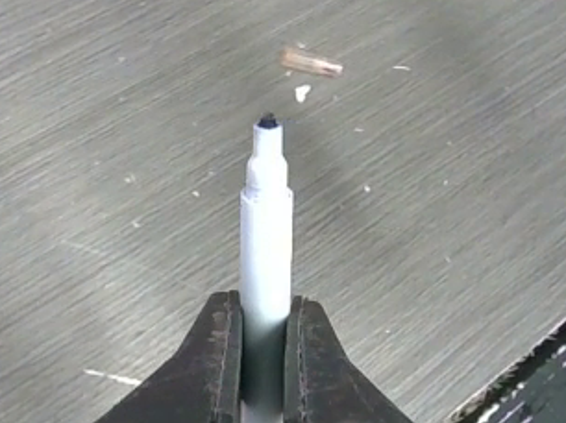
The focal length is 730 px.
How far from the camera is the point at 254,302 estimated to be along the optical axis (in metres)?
0.127

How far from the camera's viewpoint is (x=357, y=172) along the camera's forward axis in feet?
1.305

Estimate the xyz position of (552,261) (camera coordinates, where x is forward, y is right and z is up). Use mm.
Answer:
(427, 158, -29)

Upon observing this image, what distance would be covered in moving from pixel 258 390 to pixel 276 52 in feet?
0.951

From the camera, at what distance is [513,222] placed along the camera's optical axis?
0.424 meters

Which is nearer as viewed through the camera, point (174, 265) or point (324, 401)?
point (324, 401)

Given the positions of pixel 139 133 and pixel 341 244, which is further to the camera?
pixel 341 244

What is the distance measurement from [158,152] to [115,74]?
0.147 ft

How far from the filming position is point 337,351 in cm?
11.2

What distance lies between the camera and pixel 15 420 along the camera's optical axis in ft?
1.049

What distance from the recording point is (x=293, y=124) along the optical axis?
0.391 meters

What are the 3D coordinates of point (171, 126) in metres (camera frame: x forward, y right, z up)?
(0.369, -0.057, 0.043)

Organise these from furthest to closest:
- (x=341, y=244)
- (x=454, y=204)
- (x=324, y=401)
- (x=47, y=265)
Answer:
1. (x=454, y=204)
2. (x=341, y=244)
3. (x=47, y=265)
4. (x=324, y=401)

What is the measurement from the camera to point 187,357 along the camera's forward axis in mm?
107

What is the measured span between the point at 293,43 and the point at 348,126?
0.055 m

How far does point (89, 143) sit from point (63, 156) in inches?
0.56

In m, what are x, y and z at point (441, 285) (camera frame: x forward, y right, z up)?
(0.401, 0.087, -0.041)

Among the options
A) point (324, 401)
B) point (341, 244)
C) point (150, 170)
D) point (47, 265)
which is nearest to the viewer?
point (324, 401)

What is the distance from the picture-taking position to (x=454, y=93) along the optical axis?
1.403 ft

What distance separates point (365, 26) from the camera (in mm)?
417

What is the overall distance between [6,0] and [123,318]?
16.6 cm

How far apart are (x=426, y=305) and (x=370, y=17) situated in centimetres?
16.7
